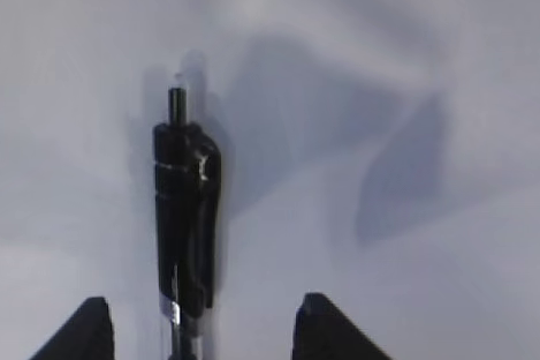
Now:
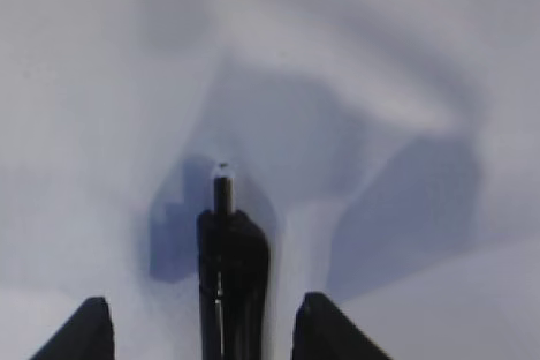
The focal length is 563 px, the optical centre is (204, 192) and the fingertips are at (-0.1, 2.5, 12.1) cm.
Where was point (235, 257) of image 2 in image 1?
[189, 166]
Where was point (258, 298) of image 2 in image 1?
[210, 206]
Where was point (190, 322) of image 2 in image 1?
[148, 235]
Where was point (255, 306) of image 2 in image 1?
[207, 215]
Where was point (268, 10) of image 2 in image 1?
out of view
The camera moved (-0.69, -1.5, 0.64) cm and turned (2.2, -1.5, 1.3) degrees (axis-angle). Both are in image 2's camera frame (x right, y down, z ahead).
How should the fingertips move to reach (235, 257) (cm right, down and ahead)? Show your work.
Same point in image 1: (189, 166)
Lens distortion: small
Without the rotation = (189, 166) rotated by (-2.2, 1.5, -1.3) degrees = (203, 188)
Disparity in y = 188 - 257 = -69 px
Pixels from centre = 188 - 192 = -4 px
Depth = (focal length × move down - pixels from centre × move ahead) / disparity = (563 × (-1.5) - (-4) × 0.64) / (-69) = (-844.5 - (-2.56)) / (-69) = -841.94 / (-69) = 12.2 cm
Right of the camera = (x - centre x) × depth / focal length = (235 - 204) × 12.2 / 563 = 0.7 cm
Down from the camera = (y - centre y) × depth / focal length = (257 - 192) × 12.2 / 563 = 1.4 cm
From the fingertips = (right, down, depth) - fingertips = (0.7, 1.4, 12.2) - (-0.1, 2.5, 12.1) = (0.8, -1.1, 0.1) cm
Between the fingers? maybe
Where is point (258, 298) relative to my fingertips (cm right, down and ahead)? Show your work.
Same point in image 1: (210, 206)
Lens distortion: small
Without the rotation = (210, 206) rotated by (-2.2, 1.5, -1.3) degrees = (225, 227)
Disparity in y = 227 - 298 = -71 px
Pixels from centre = 227 - 192 = 35 px
Depth = (focal length × move down - pixels from centre × move ahead) / disparity = (563 × (-1.5) - 35 × 0.64) / (-71) = (-844.5 - 22.4) / (-71) = -866.9 / (-71) = 12.2 cm
Right of the camera = (x - centre x) × depth / focal length = (258 - 204) × 12.2 / 563 = 1.2 cm
Down from the camera = (y - centre y) × depth / focal length = (298 - 192) × 12.2 / 563 = 2.3 cm
From the fingertips = (right, down, depth) - fingertips = (1.2, 2.3, 12.2) - (-0.1, 2.5, 12.1) = (1.3, -0.2, 0.1) cm
Between the fingers? yes
